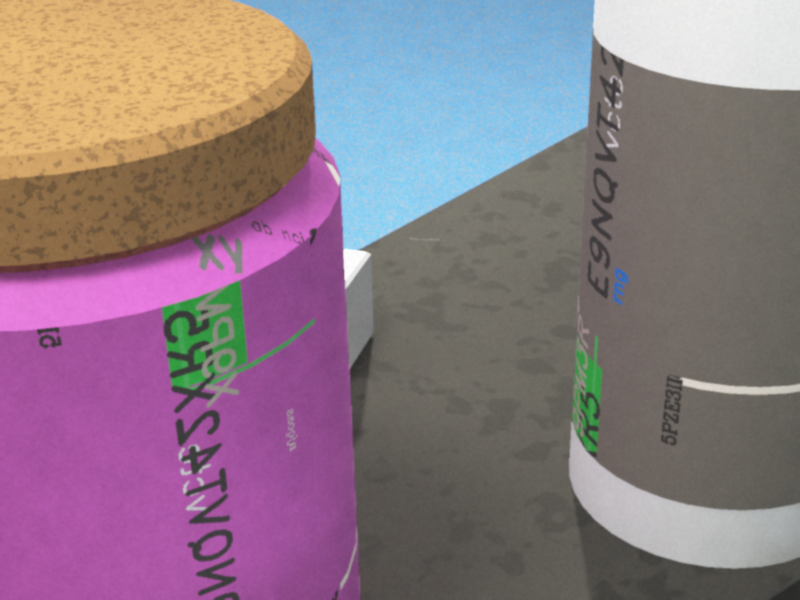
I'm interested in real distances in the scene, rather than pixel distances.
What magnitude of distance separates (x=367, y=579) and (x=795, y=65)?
0.129 m

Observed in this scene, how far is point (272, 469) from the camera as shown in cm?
17.7

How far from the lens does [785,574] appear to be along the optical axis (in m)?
0.258

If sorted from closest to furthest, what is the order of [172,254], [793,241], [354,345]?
[172,254]
[793,241]
[354,345]

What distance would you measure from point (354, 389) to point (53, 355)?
0.171 m

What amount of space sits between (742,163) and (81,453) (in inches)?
4.78

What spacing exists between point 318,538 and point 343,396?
0.071ft

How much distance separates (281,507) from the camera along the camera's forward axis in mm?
181

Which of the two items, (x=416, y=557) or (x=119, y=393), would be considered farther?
(x=416, y=557)

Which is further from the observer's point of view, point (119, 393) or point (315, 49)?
point (315, 49)

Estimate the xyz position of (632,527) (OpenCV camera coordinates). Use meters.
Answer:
(0.048, 0.047, 0.265)

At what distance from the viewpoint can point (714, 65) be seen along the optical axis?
211 millimetres

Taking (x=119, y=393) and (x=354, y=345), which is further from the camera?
(x=354, y=345)

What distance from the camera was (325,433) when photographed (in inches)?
7.37

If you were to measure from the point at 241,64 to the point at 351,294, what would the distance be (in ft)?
0.501

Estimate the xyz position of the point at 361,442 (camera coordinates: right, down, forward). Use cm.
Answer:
(-0.9, 3.4, 30.0)

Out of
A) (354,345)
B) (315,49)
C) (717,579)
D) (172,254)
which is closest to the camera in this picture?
(172,254)

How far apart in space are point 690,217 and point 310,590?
9.3 centimetres

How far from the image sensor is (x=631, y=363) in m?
0.248

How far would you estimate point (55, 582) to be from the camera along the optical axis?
16.9 cm

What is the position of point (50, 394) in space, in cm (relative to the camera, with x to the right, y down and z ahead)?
(-4.2, 1.1, 15.5)

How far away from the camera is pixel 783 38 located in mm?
206

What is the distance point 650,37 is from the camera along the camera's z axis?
0.712ft
